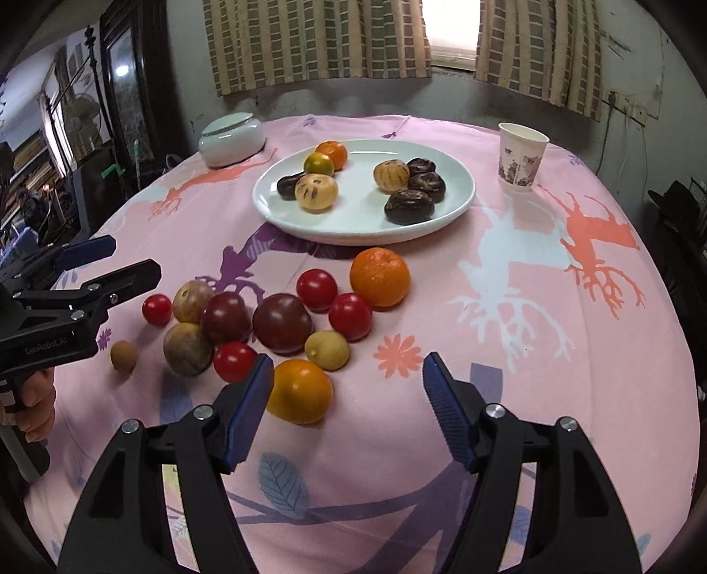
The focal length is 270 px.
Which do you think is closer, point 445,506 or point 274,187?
point 445,506

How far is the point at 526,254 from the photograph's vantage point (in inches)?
8.66

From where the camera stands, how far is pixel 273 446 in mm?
139

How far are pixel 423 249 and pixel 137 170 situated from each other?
67.15 inches

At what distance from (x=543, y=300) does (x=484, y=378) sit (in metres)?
0.091

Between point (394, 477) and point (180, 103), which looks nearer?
point (394, 477)

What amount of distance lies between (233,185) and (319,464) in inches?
15.37

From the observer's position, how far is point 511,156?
0.272 meters

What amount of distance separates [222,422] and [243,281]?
178 millimetres

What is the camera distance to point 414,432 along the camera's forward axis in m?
0.139

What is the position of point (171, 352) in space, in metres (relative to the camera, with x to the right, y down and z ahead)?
(-0.127, 0.045, 0.160)

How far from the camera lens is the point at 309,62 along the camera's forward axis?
2.286ft

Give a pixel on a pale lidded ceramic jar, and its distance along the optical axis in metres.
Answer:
[232,139], 0.409 metres

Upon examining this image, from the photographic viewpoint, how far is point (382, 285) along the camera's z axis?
185 millimetres

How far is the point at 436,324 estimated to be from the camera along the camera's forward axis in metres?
0.186

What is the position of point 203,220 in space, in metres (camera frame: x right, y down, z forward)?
(-0.193, -0.090, 0.315)

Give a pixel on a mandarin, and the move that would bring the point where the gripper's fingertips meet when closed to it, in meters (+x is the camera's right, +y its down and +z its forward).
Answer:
(380, 277), offset (0.020, -0.044, 0.056)

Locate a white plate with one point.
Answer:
(363, 236)

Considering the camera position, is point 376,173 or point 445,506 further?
point 376,173

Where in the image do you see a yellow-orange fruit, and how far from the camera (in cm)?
(299, 391), 13.3 cm

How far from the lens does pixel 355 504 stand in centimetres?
11.3

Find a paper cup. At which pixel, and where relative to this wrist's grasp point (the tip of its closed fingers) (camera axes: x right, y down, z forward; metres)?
(522, 157), offset (0.214, -0.200, 0.132)
